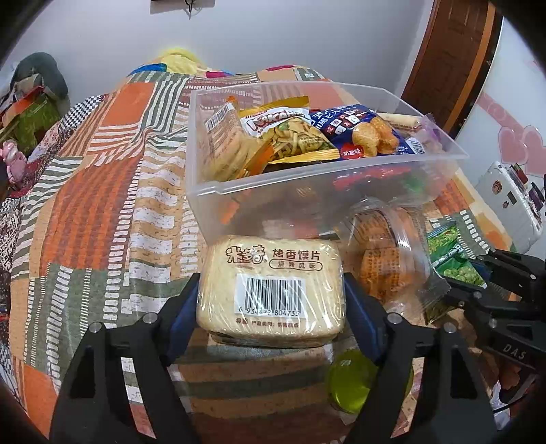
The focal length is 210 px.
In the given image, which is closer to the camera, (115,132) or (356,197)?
(356,197)

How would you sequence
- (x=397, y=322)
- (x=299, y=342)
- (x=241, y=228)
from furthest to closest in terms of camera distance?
(x=241, y=228) → (x=299, y=342) → (x=397, y=322)

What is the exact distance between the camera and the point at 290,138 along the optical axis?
13.1 cm

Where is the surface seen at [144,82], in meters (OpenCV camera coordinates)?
(-0.366, -0.392, 0.411)

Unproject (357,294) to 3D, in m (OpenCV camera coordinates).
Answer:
(0.040, 0.035, 0.090)

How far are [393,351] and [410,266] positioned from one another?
0.054 m

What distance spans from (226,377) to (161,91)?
1.924 feet

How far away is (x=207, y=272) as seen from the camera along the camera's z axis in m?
0.103

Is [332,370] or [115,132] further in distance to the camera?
[115,132]

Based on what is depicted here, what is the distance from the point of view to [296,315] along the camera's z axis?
89mm

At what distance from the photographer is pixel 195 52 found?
0.962 meters

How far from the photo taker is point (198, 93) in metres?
0.169

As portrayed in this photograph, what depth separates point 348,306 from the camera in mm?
93

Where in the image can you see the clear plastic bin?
(307, 191)

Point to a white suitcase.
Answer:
(508, 205)

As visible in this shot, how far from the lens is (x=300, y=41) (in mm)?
1087

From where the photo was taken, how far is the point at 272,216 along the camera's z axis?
4.55 inches

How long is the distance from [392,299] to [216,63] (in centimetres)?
155.1

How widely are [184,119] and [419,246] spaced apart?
42.8cm
